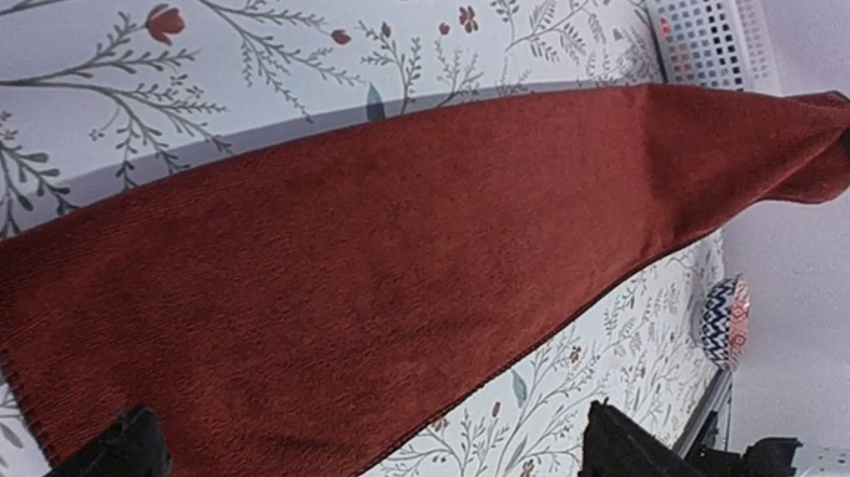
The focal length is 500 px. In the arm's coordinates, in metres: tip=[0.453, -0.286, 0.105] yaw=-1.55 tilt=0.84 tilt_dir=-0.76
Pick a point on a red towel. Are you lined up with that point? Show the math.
Red towel: at (303, 299)
Where the gripper would land if lowered vertically: (213, 353)
Gap right in the image ≈ 0.037 m
Gap up in the image ≈ 0.018 m
Image right, in the arm's axes = (cos(yaw), sin(yaw)) = (cos(-1.55), sin(-1.55)) = (0.021, -1.000)
Image up, in the arm's axes = (-sin(yaw), cos(yaw)) = (1.000, 0.021)
Move = gap right · image right + gap up · image up = 0.037 · (0.021, -1.000) + 0.018 · (1.000, 0.021) = (0.019, -0.037) m
New position = tip + move = (0.453, -0.286) + (0.019, -0.037) = (0.472, -0.323) m
Length of the move = √(0.019² + (-0.037)²) = 0.042 m
Lined up (within 0.02 m)? 0.042 ≥ 0.02, so no
